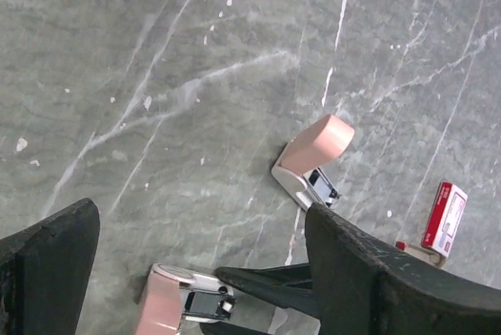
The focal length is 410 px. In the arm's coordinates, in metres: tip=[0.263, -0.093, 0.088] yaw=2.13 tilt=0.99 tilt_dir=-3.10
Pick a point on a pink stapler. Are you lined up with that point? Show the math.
Pink stapler: pixel (320, 144)
Where the gripper would land if lowered vertically: (110, 180)
Offset right in the image ≈ 0.088 m
Offset up in the image ≈ 0.020 m
Image right, in the arm's axes = (cos(yaw), sin(yaw)) = (cos(2.13), sin(2.13)) = (-0.531, 0.848)
Image up, in the arm's axes = (-sin(yaw), cos(yaw)) = (-0.848, -0.531)
Move = offset right × image right + offset up × image up = 0.088 × (-0.531, 0.848) + 0.020 × (-0.848, -0.531) = (-0.064, 0.064) m
Goal = tip + move = (0.263, -0.093) + (-0.064, 0.064) = (0.199, -0.029) m
Distance to move = √((-0.064)² + 0.064²) = 0.091 m
Lined up (within 0.02 m)? 0.091 ≥ 0.02, so no
